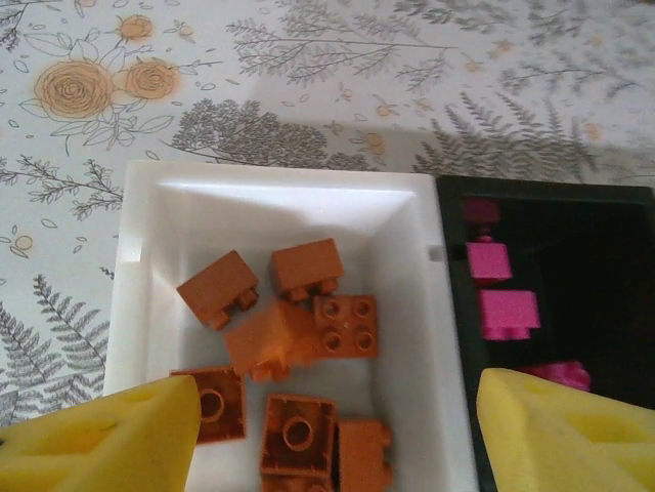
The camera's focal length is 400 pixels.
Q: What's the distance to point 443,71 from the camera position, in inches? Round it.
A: Depth: 12 inches.
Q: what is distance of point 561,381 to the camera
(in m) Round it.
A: Depth: 0.21 meters.
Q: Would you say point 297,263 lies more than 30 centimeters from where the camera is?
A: No.
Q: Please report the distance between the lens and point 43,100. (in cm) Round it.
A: The depth is 22 centimeters.
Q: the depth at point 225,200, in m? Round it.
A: I'd estimate 0.15 meters.
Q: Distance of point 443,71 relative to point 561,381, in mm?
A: Estimated: 221 millimeters.
